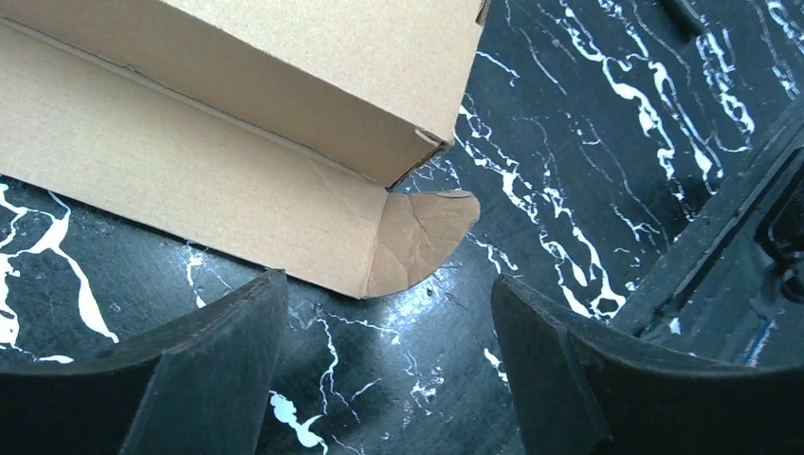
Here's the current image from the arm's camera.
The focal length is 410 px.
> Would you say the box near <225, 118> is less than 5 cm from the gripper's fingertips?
no
